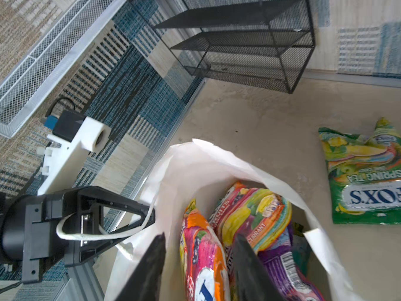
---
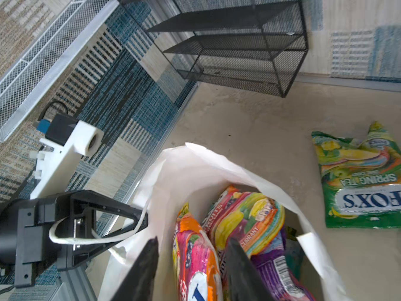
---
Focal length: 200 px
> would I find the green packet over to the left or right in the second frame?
right
